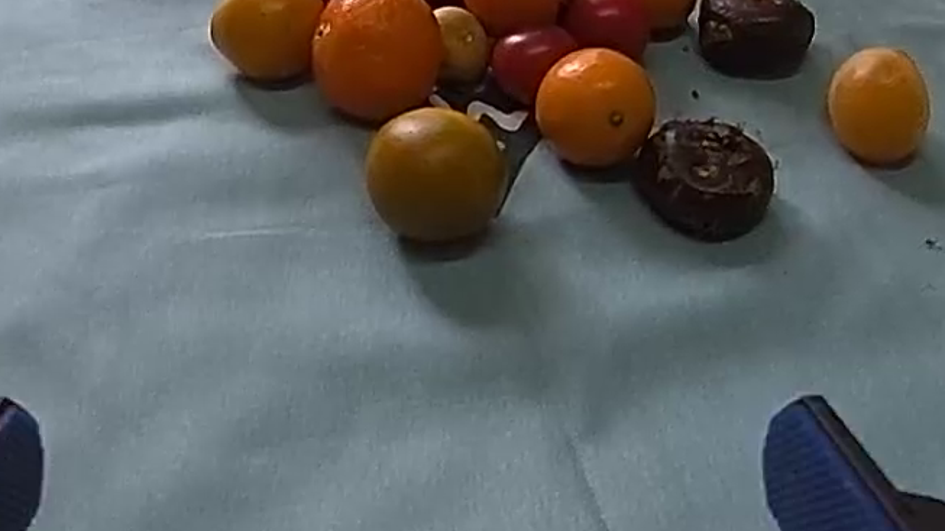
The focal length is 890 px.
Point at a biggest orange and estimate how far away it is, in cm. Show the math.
Location: (378, 49)
Opposite edges: (316, 31), (438, 72)
Apparent size = sqrt((438 - 316)^2 + (72 - 31)^2) = 129 px
Real size: about 4.1 cm
Distance = focal length * real size / apparent size = 890 * 4.1 / 129 = 28.3 cm
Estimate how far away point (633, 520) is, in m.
0.19
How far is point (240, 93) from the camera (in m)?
0.31
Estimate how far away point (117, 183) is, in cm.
27.7
